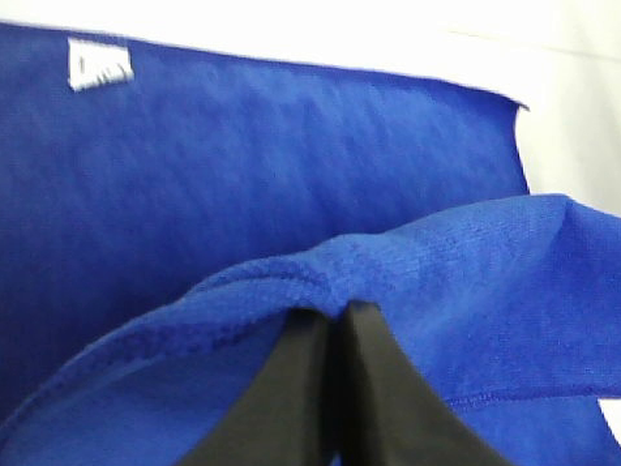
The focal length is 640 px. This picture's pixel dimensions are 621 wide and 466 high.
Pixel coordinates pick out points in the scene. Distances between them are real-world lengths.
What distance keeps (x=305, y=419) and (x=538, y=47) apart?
1.490 feet

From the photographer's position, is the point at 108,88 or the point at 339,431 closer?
the point at 339,431

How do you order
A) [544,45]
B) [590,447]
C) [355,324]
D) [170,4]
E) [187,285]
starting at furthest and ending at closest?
[544,45]
[590,447]
[170,4]
[187,285]
[355,324]

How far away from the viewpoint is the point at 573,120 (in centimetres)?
46.9

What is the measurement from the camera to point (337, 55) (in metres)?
0.358

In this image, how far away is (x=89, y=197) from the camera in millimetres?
260

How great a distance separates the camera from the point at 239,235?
29.2 centimetres

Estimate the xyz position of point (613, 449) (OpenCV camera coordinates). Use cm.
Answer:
(17.2, 12.2, 37.5)

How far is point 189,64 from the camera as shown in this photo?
302mm

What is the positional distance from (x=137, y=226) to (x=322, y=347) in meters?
0.183

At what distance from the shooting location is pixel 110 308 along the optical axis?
254 millimetres

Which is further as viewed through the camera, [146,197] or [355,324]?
[146,197]

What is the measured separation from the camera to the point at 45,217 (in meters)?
0.249

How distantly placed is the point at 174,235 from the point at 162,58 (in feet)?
0.278

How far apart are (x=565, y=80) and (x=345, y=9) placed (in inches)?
8.03

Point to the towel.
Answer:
[463, 287]

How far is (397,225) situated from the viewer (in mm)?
345

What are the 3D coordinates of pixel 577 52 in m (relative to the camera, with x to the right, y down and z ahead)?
(0.212, -0.143, 0.498)
